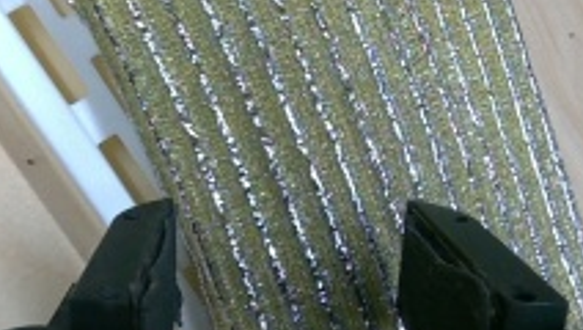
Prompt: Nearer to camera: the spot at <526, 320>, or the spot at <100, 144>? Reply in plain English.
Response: It's the spot at <526, 320>.

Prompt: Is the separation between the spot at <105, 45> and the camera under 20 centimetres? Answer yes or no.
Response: yes

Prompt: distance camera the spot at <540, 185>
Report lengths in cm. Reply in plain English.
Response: It's 11.7 centimetres away.

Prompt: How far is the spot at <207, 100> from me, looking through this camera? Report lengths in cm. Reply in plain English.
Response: 9.6 centimetres, roughly.

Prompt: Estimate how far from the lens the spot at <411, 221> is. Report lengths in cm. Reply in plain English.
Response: Somewhere near 9.5 centimetres.

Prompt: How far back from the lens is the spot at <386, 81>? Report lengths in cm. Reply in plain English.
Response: Maybe 10.3 centimetres.

